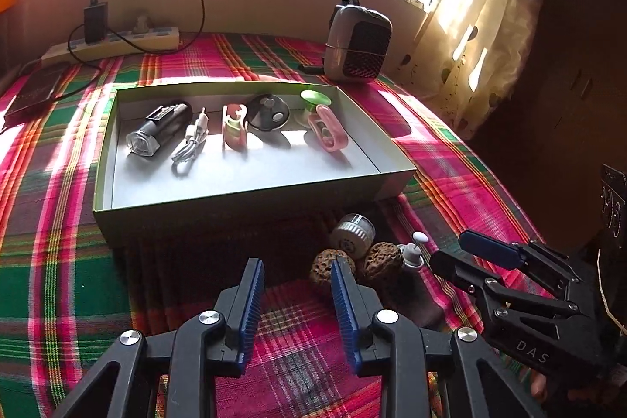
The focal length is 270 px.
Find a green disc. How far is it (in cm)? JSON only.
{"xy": [316, 98], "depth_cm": 26.9}
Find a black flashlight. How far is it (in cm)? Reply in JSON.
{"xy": [159, 128], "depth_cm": 19.3}
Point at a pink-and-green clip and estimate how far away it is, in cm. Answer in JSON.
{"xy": [234, 128], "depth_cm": 22.1}
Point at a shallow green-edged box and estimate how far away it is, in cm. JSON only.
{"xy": [248, 191], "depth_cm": 15.1}
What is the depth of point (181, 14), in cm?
41.5
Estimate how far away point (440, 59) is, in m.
0.656
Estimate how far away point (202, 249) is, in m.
0.158
